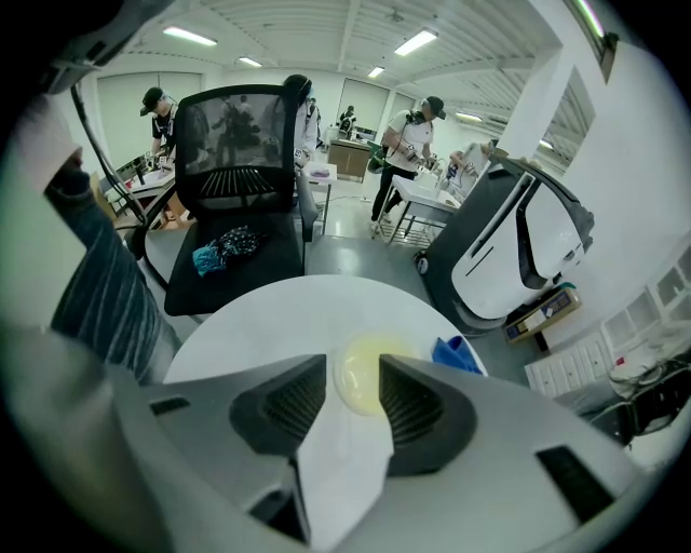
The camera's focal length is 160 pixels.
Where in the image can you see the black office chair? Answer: x=239, y=162
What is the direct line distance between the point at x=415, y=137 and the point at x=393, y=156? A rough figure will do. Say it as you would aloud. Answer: Two hundred seventy-five millimetres
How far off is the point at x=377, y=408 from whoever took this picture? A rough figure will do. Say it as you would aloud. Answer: One hundred sixty-one millimetres
